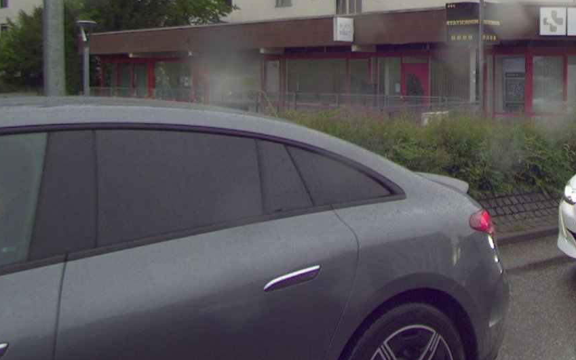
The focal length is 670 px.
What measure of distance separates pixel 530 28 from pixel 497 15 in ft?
11.9

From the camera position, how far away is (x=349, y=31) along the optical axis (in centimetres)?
2376

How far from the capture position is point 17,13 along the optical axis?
206 feet

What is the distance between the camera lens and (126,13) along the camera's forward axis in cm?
3955

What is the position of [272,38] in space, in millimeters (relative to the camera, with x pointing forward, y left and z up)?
(27358, 621, 5495)

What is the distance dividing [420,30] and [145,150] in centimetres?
2058

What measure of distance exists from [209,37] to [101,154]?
28.9m

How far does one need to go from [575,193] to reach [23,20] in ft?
205

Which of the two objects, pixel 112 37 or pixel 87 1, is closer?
pixel 112 37

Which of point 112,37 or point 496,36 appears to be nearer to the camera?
point 496,36

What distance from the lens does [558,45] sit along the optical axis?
20.1 meters

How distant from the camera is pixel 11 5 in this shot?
208 feet

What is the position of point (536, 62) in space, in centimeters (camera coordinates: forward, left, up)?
(2041, -792, 354)

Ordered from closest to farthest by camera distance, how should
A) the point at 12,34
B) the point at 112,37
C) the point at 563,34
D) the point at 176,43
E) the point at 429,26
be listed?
the point at 563,34 → the point at 429,26 → the point at 176,43 → the point at 112,37 → the point at 12,34

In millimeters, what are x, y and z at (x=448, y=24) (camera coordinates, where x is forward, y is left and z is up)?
(16148, -3992, 3708)

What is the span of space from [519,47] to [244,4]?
120 feet

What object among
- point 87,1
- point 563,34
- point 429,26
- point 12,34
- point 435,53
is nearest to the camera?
point 563,34

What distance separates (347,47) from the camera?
2607 centimetres

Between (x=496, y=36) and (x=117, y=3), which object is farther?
(x=117, y=3)

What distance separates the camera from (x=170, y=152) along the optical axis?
8.14ft

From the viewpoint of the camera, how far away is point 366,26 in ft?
77.2

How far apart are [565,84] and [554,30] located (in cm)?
219

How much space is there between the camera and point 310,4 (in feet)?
159
